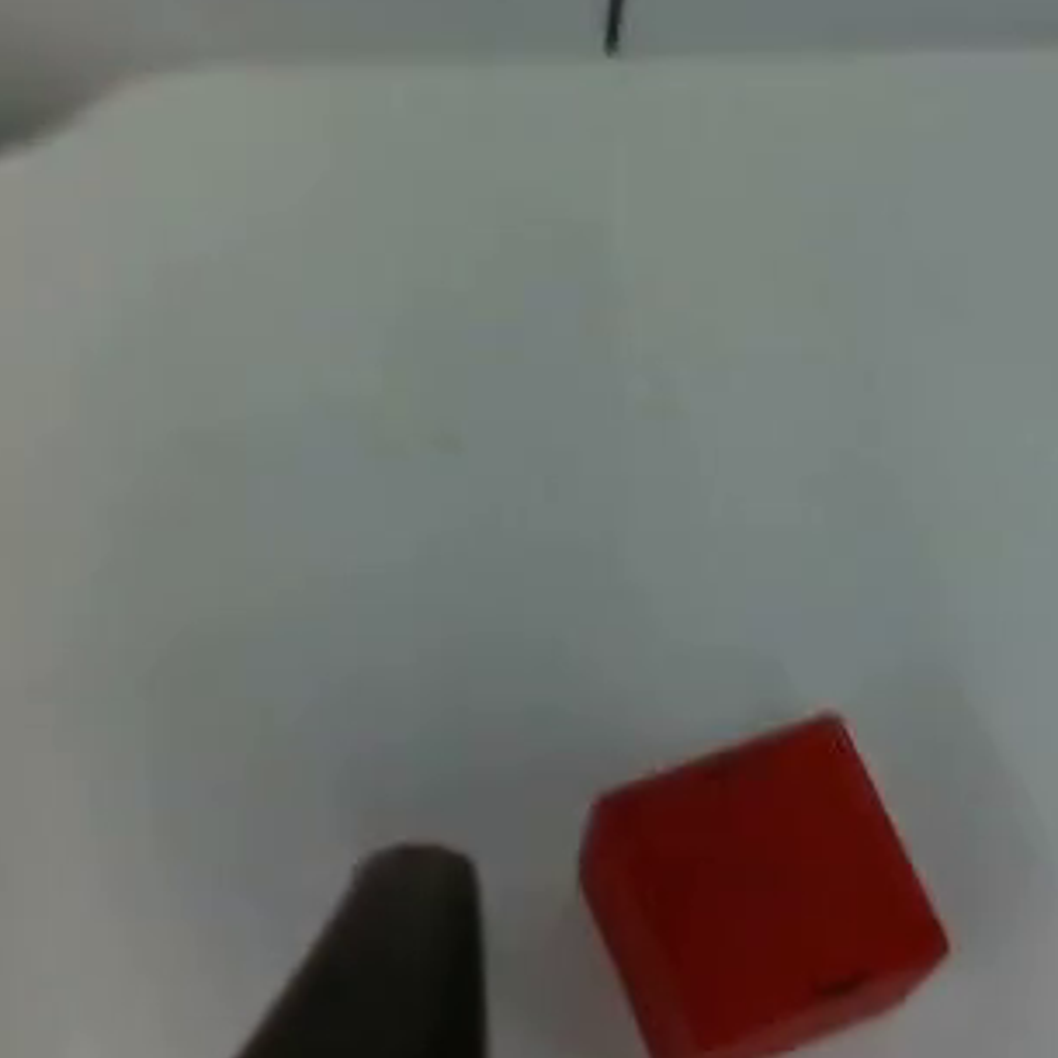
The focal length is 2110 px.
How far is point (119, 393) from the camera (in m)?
0.481
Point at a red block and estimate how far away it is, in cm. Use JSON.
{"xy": [761, 896], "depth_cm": 37.9}
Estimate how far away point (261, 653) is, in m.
0.450
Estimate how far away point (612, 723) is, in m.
0.447
